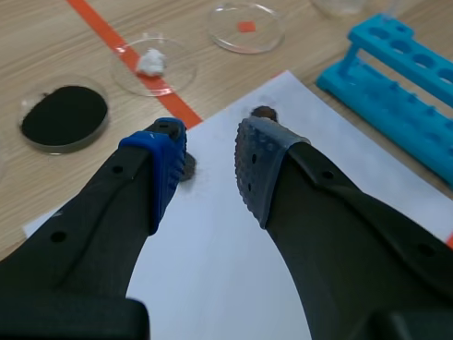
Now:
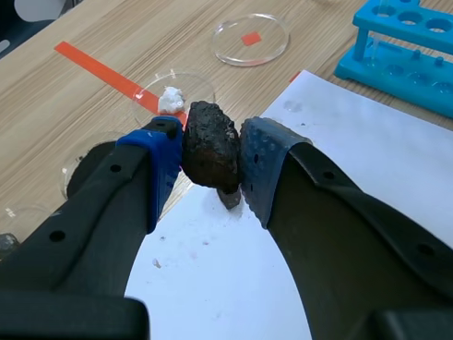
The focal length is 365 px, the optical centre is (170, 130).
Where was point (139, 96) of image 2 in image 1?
[121, 50]
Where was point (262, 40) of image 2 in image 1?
[256, 31]
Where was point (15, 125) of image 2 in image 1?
out of view
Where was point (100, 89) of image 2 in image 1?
[83, 32]
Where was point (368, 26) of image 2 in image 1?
[361, 43]
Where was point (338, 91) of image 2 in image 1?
[313, 99]
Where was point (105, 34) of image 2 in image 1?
out of view
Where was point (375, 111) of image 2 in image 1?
[342, 127]
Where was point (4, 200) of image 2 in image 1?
out of view
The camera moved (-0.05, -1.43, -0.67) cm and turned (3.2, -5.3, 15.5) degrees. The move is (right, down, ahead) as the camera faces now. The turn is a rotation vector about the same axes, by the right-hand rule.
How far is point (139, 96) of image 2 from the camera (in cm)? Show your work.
Same point in image 1: (121, 50)
Lens distortion: small
Corrected for the turn = (121, 50) rotated by (-3.2, 5.3, -15.5) degrees = (139, 83)
Disparity in y = 83 − 96 = -13 px
Pixels from centre = 83 − 130 = -47 px
Depth = (focal length × move down − pixels from centre × move ahead) / disparity = (365 × (-1.43) − (-47) × (-0.67)) / (-13) = (-521.95 − 31.49) / (-13) = -553.44 / (-13) = 42.6 cm
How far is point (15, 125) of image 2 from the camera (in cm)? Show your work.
Same point in image 1: out of view, so can't triangulate
Depth ≈ 44.3 cm
